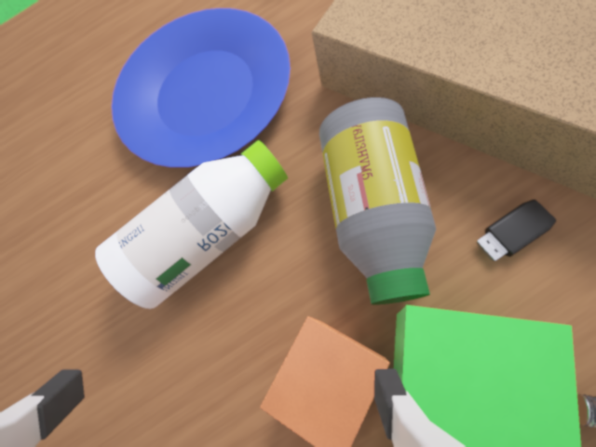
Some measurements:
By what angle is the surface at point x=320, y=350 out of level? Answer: 0 deg
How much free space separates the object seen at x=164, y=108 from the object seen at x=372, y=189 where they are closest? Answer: 43 millimetres
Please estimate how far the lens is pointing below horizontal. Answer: 69 deg
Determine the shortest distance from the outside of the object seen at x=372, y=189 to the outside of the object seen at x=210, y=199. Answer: 24 millimetres
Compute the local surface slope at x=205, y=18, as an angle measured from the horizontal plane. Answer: 17 deg
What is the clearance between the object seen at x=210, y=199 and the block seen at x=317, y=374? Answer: 68 millimetres
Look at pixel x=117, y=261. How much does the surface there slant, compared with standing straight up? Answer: 83 deg
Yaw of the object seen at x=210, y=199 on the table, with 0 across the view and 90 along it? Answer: 38 deg
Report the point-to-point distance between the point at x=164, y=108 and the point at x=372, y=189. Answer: 192 millimetres
